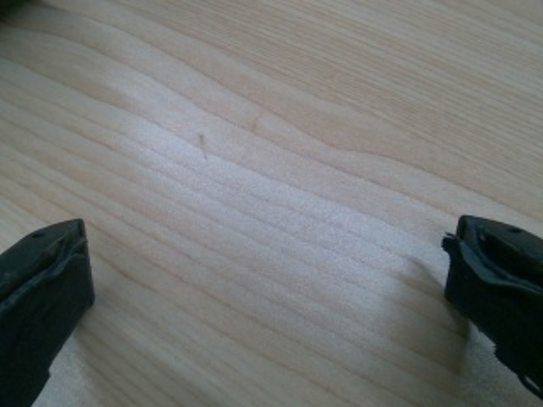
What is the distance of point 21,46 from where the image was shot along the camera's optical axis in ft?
0.43

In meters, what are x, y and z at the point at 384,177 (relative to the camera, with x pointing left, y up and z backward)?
(-0.034, 0.008, -0.117)

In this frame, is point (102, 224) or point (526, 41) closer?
point (102, 224)

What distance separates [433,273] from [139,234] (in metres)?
0.08

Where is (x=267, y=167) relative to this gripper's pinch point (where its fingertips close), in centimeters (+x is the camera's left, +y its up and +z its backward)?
(0.0, 1.8, -0.2)

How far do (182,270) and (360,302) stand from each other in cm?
4.8

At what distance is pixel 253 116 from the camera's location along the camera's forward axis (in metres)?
0.12

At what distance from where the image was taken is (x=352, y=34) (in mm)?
146

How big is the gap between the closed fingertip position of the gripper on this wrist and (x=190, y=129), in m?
0.04

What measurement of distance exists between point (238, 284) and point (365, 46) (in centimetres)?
10.3

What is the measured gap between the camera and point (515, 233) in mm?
79

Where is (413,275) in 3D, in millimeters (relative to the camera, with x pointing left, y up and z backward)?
(-38, -19, -103)

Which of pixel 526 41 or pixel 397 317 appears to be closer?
pixel 397 317

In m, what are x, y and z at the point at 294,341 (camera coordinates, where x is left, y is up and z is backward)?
(-0.005, -0.034, -0.092)

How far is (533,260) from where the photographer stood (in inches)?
2.75

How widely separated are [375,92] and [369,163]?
1.20 inches

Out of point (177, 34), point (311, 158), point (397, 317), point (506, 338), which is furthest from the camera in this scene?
point (177, 34)

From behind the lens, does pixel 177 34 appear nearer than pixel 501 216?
No

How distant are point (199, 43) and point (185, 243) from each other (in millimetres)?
81

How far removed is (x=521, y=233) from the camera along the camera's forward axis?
78 millimetres

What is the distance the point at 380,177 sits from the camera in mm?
117

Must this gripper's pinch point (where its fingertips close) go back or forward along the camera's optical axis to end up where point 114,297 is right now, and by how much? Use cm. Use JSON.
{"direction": "back", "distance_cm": 2.0}

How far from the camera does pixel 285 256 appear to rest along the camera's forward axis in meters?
0.10

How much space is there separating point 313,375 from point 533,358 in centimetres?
4.4

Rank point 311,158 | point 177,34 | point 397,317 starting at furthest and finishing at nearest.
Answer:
point 177,34 > point 311,158 > point 397,317

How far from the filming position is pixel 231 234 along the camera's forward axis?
4.08 inches

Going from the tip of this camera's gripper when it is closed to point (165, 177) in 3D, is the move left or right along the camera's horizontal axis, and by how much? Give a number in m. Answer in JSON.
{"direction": "left", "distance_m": 0.030}
